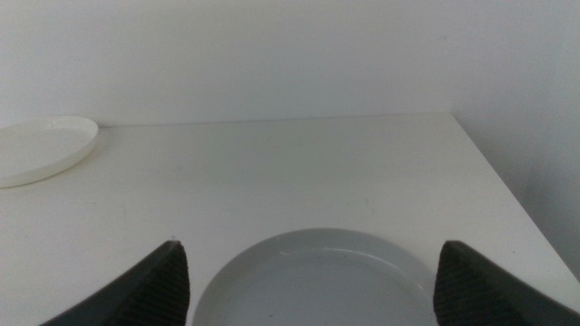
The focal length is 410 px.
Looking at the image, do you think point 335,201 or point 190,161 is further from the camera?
point 190,161

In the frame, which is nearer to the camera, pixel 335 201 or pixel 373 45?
pixel 335 201

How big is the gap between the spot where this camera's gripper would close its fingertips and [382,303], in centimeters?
22.6

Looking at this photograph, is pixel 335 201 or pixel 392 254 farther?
pixel 335 201

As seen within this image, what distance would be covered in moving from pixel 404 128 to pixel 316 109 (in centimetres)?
13.7

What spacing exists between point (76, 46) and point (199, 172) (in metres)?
0.284

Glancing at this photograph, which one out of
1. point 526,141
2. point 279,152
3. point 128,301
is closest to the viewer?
point 128,301

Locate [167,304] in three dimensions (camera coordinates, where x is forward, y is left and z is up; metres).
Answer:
(0.101, 0.030, -0.035)

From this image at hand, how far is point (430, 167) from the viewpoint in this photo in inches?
19.74

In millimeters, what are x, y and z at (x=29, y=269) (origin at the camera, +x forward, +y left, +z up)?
(368, 233, -96)

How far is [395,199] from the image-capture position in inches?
17.56

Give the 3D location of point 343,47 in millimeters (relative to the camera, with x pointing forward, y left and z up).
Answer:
(593, -77, 166)

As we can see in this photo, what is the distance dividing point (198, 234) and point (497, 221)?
0.969 ft

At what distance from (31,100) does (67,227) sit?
1.088 feet

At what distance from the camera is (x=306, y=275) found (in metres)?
0.349

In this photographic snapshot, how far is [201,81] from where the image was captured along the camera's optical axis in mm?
622

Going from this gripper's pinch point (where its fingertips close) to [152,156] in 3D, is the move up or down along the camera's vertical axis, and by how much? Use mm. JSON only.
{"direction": "up", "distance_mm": 39}

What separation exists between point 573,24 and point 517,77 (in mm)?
95

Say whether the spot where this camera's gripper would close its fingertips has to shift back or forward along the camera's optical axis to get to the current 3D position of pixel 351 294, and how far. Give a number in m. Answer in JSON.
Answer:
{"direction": "forward", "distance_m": 0.210}

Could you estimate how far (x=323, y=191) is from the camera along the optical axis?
18.27 inches

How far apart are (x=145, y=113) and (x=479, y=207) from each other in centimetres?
49.7

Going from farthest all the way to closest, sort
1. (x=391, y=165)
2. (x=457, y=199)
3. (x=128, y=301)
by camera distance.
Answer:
(x=391, y=165) → (x=457, y=199) → (x=128, y=301)

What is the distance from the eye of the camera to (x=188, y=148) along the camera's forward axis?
22.15 inches

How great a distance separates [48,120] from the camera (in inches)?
24.90

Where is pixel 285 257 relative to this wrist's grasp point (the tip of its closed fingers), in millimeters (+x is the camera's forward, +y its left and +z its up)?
(244, 11, -53)

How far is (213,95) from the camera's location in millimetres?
633

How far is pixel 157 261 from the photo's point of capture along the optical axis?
0.329ft
